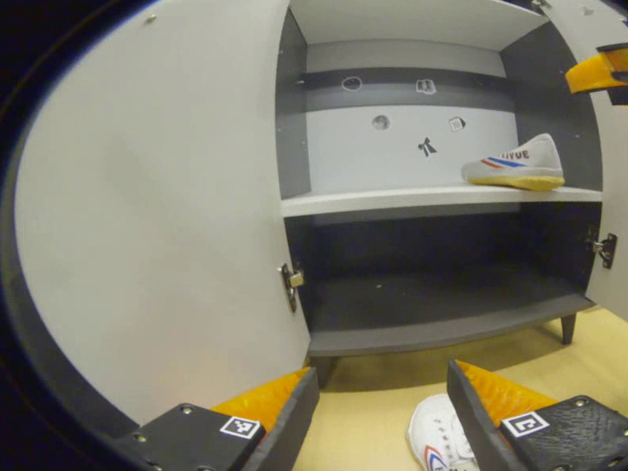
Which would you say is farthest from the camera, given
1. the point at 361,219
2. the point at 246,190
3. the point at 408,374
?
the point at 361,219

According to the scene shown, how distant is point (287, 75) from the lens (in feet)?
1.040

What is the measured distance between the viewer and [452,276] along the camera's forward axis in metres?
0.375

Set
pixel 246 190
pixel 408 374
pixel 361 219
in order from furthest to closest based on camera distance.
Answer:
pixel 361 219
pixel 408 374
pixel 246 190

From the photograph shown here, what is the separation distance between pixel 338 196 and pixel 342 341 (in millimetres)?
181

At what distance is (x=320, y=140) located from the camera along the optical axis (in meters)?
0.496

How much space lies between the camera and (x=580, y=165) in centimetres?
23.1

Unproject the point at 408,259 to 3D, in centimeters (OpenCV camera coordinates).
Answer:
(18.7, 5.3, 47.7)

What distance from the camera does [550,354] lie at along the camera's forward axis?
22.7cm

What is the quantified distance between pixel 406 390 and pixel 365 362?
3.42 inches

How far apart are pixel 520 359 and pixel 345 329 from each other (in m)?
0.289

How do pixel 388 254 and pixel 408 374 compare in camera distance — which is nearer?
pixel 408 374

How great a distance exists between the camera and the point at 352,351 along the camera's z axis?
24.7 centimetres

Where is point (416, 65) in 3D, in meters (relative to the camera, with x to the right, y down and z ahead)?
(0.197, -0.449, 0.426)

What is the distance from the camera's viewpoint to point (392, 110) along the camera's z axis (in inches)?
18.13

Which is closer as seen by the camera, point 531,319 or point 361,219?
point 531,319

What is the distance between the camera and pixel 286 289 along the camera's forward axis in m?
0.256

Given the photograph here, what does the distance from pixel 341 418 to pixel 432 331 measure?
0.173m

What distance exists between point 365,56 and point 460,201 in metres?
0.480

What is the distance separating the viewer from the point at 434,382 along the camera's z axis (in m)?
0.265

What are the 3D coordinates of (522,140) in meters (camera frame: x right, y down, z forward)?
(0.456, -0.263, 0.403)

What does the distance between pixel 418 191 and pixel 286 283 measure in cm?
17.1

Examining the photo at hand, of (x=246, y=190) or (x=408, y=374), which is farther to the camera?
(x=408, y=374)
